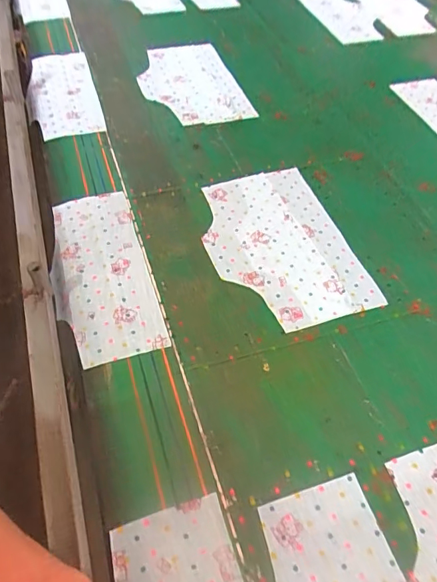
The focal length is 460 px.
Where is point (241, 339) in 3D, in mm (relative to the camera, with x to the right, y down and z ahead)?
(32, 68, 636)

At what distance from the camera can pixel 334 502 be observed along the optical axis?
0.505 metres

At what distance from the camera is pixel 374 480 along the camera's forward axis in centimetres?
52.3

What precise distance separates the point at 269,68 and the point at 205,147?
10.20 inches

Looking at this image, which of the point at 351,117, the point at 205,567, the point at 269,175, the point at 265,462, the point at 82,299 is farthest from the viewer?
the point at 351,117

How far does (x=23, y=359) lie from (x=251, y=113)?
3.815 feet

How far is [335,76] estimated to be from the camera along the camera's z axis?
3.564 feet

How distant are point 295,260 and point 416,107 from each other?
23.66 inches

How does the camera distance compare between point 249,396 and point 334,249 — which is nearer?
point 249,396

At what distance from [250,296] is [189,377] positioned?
0.157 m

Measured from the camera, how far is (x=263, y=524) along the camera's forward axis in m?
0.492

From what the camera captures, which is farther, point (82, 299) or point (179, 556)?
point (82, 299)

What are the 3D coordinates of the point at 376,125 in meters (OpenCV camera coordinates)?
(0.342, -0.357, 0.995)

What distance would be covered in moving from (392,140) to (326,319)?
0.512 m

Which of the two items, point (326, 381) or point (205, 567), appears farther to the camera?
point (326, 381)

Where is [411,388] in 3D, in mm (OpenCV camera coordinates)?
(252, 128, 602)

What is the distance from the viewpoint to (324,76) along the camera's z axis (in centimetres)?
106.7

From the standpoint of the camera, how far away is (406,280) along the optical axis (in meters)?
0.720

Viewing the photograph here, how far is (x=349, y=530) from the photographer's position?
0.489 metres

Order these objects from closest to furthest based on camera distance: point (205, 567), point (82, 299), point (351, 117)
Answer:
point (205, 567), point (82, 299), point (351, 117)

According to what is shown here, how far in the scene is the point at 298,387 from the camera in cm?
59.2

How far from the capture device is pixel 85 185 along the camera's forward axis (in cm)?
102.4

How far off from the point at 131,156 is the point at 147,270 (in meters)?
0.296
